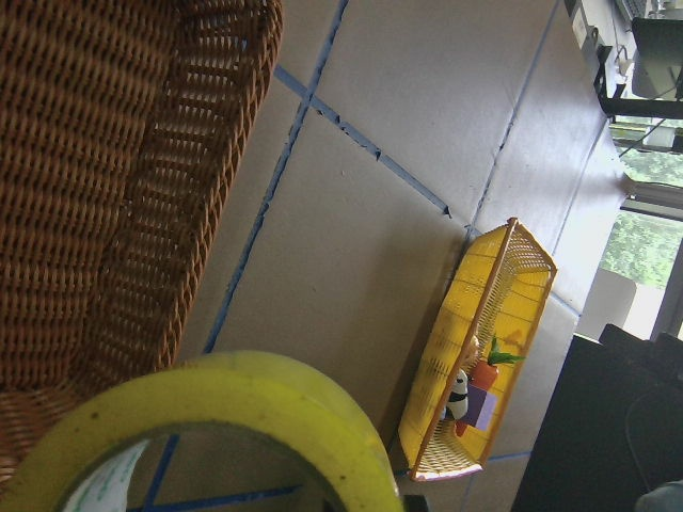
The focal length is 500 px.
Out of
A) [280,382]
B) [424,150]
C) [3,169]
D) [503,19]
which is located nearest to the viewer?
[280,382]

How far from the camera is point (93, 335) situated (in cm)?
34.7

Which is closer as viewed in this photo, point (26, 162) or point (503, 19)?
point (26, 162)

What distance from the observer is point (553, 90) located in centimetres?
84.8

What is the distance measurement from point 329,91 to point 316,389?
390mm

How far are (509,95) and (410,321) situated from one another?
367 mm

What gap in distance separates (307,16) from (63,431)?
1.306 ft

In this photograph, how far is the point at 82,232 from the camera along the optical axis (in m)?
0.329

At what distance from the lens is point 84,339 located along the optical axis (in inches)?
13.69

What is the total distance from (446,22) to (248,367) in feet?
1.840

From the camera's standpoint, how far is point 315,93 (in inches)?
18.09

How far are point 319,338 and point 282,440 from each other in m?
0.439

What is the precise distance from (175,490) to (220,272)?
20.0 centimetres

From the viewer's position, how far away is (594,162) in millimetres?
1121

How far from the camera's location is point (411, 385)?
0.750m

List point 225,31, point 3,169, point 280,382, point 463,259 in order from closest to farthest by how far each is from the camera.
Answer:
point 280,382
point 3,169
point 225,31
point 463,259

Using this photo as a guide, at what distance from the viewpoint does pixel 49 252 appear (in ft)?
1.044

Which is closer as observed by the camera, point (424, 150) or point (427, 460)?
point (424, 150)

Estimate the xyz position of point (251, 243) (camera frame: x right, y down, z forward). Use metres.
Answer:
(-0.082, -0.014, 0.451)

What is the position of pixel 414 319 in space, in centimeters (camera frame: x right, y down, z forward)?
(10.3, 8.6, 70.6)

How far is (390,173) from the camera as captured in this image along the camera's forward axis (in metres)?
0.576

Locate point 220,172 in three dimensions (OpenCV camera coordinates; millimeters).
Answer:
(-80, -57, 327)

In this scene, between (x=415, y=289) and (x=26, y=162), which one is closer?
(x=26, y=162)
